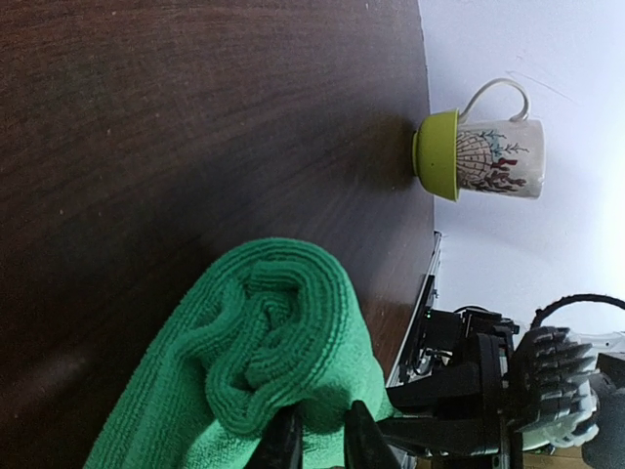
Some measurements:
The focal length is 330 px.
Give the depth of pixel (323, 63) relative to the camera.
~16.0 centimetres
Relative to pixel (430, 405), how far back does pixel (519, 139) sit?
~12.1 centimetres
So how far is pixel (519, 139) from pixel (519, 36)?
~25.8 centimetres
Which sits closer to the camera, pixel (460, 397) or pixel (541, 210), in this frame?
pixel (460, 397)
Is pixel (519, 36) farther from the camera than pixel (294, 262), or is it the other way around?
pixel (519, 36)
